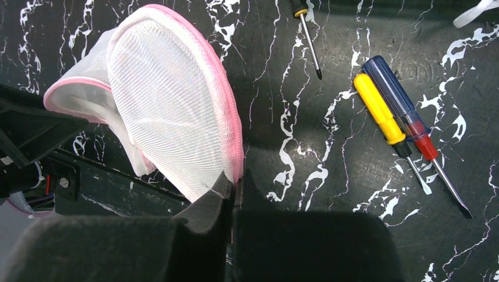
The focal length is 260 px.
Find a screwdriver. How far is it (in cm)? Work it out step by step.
Location: (376, 69)
Edge pixels: (370, 59), (471, 216)
Size in pixels = √((471 - 370)² + (216 - 59)²) = 187 px
Physical size ≈ 20.0 cm
Depth = focal length · physical size / size in pixels = 260 · 20.0 / 187 = 27.8 cm
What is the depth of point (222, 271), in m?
0.063
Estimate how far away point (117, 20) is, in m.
0.360
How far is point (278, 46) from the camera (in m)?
0.300
